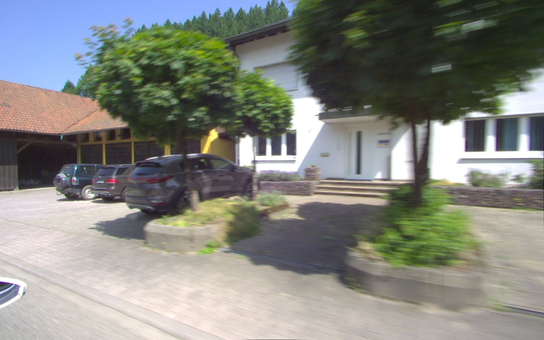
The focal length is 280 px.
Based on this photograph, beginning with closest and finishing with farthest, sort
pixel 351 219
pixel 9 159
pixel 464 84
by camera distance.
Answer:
pixel 464 84 → pixel 351 219 → pixel 9 159

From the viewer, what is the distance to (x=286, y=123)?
7.47 m

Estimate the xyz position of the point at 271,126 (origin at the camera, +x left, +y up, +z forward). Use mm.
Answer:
(35, 1170, 6928)

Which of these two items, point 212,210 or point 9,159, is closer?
point 212,210

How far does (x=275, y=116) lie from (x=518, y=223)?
574cm

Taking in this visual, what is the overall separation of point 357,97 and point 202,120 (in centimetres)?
257

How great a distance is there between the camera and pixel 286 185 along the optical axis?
10379mm

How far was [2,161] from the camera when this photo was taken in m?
20.9

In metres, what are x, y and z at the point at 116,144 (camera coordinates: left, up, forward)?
(12.54, 2.36, 22.38)

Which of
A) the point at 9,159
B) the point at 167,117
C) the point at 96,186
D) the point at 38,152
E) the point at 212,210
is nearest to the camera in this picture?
the point at 167,117

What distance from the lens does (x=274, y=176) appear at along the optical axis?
1099cm

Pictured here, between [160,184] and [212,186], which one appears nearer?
[160,184]

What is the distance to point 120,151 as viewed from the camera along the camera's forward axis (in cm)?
2227

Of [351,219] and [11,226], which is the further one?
[11,226]

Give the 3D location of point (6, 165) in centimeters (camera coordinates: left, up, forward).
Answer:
(2011, 68, 2105)

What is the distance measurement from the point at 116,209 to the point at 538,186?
12.4m

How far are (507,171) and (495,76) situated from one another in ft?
23.8

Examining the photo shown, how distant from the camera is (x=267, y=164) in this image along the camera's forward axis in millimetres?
12536

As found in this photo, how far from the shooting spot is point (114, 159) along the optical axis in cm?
2266

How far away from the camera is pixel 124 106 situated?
4.49m

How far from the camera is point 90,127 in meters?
21.5

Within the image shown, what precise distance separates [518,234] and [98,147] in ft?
89.2

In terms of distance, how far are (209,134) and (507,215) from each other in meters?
7.11
